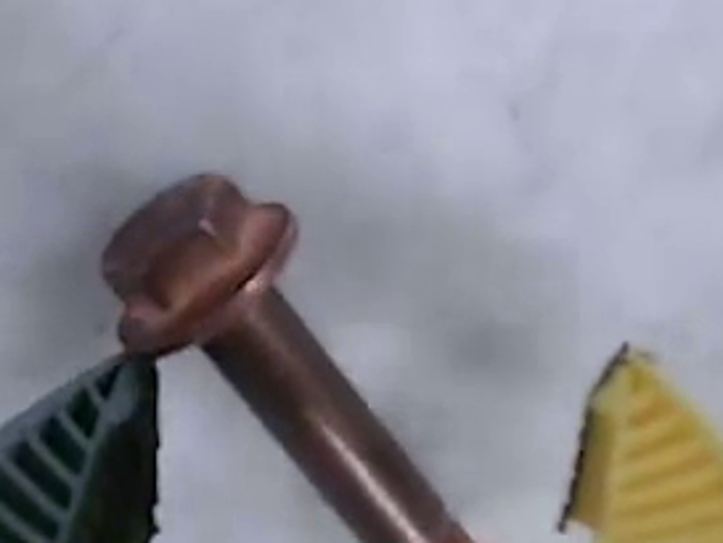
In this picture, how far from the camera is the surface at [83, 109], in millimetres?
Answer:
122 mm.
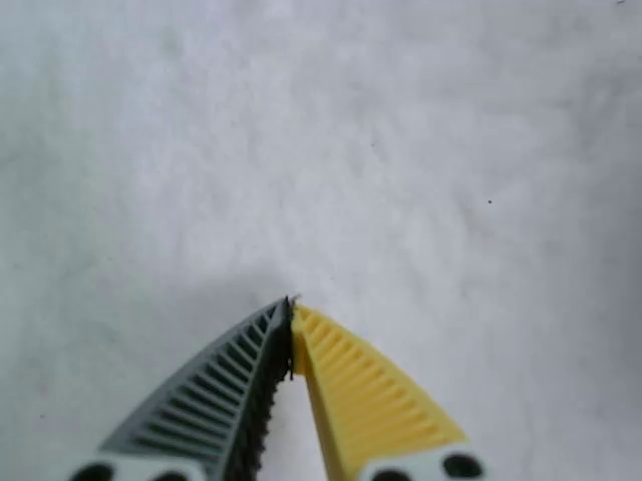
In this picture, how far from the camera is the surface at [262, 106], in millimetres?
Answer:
153 mm.
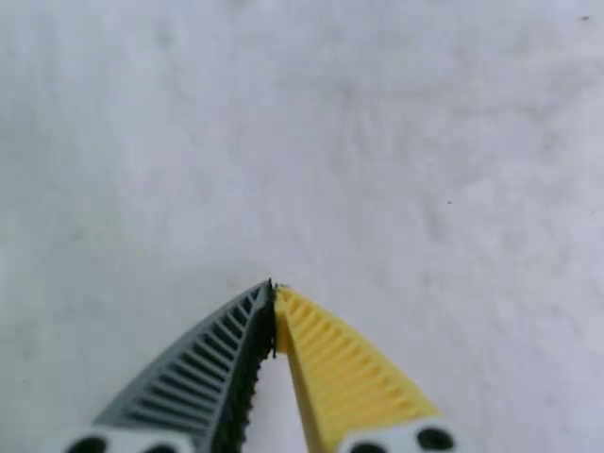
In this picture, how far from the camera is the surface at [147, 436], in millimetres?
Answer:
75 mm.
